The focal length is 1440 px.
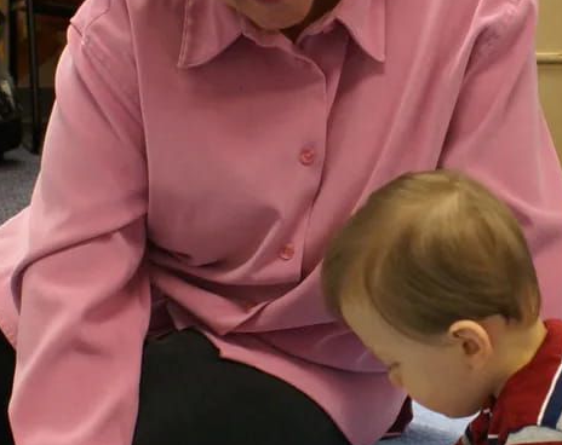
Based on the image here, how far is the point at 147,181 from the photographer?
130 cm

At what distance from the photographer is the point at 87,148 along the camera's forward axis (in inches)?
50.3

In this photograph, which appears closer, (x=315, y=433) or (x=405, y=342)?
(x=405, y=342)

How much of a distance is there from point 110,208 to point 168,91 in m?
0.12

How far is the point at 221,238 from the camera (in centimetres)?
130

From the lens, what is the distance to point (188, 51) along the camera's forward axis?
4.11 ft

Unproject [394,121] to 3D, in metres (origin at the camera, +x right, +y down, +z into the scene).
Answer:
(0.10, -0.09, 1.25)

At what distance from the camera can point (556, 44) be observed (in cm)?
262

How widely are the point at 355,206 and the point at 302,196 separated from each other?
5 centimetres

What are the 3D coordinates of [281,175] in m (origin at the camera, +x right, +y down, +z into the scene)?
(0.00, -0.04, 1.26)

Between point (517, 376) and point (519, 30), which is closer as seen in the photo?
point (517, 376)

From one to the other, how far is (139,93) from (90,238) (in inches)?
5.3

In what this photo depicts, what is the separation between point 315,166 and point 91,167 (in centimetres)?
20

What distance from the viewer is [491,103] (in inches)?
49.0

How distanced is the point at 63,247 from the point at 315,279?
0.74ft

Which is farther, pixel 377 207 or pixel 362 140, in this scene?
pixel 362 140

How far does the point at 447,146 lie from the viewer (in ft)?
4.18

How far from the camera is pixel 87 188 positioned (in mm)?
1280

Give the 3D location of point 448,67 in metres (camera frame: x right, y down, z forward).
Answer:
(0.14, -0.13, 1.25)

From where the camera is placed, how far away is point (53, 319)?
1.26 metres

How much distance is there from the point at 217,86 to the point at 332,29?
112 mm
